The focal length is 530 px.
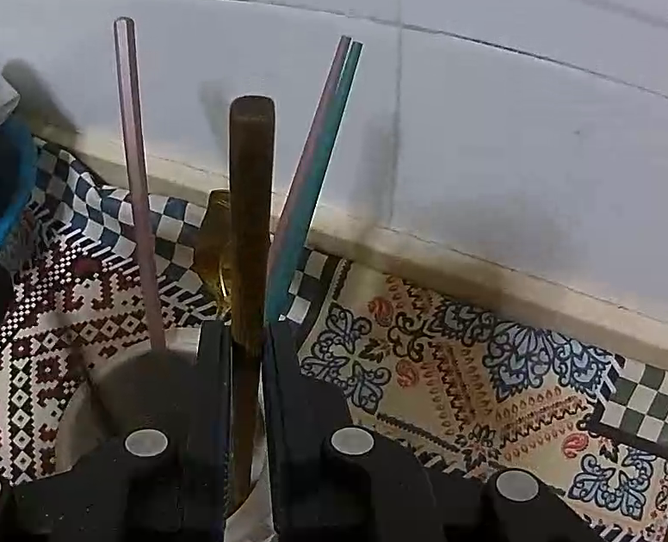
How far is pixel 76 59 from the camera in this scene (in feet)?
0.940

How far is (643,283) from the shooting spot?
244 millimetres

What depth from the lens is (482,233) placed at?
10.62 inches

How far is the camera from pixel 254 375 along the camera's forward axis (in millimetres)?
116

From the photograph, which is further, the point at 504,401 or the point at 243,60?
the point at 504,401

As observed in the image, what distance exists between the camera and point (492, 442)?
0.892 ft

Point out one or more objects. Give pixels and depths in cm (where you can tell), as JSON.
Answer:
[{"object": "patterned cloth", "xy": [510, 415], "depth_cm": 27.6}, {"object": "pink stick", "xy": [136, 174]}, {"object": "cup", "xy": [80, 415], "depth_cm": 19.3}, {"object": "brown chopstick", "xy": [250, 200], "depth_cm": 8.9}]

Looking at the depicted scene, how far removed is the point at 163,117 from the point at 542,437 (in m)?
0.289

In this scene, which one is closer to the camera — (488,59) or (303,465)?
(303,465)

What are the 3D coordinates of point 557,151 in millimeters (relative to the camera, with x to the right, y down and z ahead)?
(97, -47, 209)

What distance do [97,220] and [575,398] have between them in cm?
33.1

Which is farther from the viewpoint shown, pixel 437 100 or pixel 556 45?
pixel 437 100

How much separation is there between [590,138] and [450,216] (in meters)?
0.090

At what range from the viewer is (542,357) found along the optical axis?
27.8 centimetres

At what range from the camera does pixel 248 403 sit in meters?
0.120

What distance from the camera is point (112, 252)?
34.5 cm

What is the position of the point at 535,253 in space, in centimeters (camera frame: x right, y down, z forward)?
(10.6, -0.7, 26.4)
